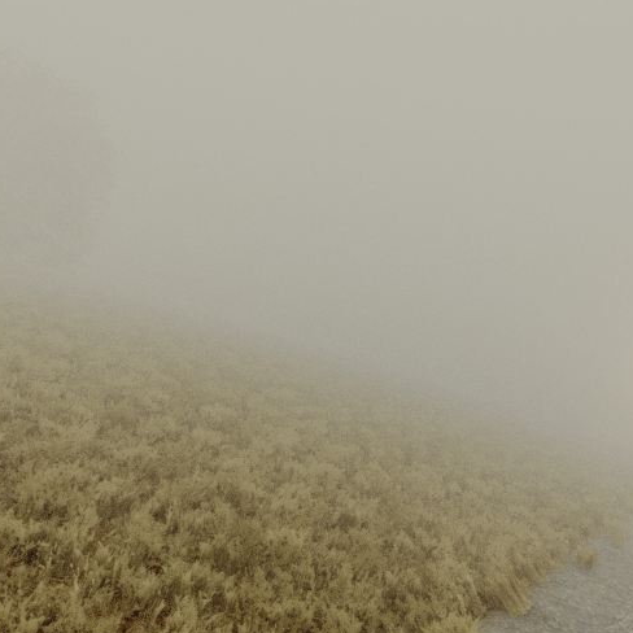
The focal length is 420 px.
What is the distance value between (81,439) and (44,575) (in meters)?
2.77

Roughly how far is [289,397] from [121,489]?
1015cm

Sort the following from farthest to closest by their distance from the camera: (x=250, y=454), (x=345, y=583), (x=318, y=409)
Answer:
(x=318, y=409) → (x=250, y=454) → (x=345, y=583)

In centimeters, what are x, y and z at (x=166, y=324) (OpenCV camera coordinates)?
(-989, 58, 2826)

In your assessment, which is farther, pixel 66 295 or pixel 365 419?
pixel 66 295

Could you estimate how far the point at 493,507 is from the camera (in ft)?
34.6

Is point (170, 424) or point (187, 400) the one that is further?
point (187, 400)

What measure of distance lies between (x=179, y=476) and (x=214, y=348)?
19618 mm

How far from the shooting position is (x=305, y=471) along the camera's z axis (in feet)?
27.5

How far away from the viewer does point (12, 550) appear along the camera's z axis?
15.4ft

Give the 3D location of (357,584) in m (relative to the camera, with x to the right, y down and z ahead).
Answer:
(0.49, 3.10, 4.85)

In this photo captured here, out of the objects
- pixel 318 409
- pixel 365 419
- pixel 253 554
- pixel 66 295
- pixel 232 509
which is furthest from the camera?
pixel 66 295

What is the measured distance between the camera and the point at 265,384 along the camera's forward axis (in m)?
17.1

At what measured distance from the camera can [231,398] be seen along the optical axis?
12.4 metres

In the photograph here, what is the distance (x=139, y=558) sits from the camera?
4.77 metres

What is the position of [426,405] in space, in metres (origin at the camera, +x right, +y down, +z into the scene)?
(7.90, 6.37, 29.41)

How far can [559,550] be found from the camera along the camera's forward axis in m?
8.16

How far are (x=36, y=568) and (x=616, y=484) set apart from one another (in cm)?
2177

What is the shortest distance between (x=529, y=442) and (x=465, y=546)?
2163cm

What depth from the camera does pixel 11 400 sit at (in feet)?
25.3

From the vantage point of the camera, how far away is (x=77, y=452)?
20.3ft

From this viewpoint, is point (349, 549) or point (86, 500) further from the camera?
point (349, 549)
